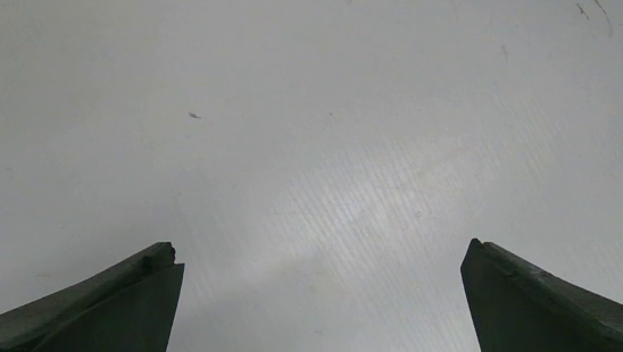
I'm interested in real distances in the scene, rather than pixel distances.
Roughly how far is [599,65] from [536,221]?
13.8 cm

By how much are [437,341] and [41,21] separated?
0.332m

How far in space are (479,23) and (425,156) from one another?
0.113 m

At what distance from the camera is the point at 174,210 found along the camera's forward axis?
31.3cm

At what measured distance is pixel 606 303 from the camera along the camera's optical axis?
92 mm

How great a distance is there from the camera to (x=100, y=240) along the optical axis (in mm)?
304

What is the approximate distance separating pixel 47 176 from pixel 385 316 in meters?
0.231

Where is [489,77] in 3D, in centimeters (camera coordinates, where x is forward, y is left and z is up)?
(35.9, -13.0, 7.2)

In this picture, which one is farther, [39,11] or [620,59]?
[620,59]

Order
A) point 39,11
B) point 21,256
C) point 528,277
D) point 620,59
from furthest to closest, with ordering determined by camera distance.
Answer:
point 620,59, point 39,11, point 21,256, point 528,277

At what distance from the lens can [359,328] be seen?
0.316 metres

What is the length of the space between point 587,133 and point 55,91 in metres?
0.373

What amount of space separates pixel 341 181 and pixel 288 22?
0.384 feet

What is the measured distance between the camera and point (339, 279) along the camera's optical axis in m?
0.320

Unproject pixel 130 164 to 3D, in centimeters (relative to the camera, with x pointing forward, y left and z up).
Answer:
(31.4, 11.5, 0.7)

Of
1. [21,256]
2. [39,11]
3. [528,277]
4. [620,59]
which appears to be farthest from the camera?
[620,59]

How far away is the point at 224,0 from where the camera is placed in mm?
341

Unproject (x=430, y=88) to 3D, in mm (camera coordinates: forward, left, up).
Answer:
(351, -84, 62)

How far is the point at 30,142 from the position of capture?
0.308 meters

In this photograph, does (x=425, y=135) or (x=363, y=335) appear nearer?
(x=363, y=335)

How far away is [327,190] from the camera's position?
0.328 metres

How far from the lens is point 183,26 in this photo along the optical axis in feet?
1.096

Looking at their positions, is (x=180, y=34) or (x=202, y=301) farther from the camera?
(x=180, y=34)
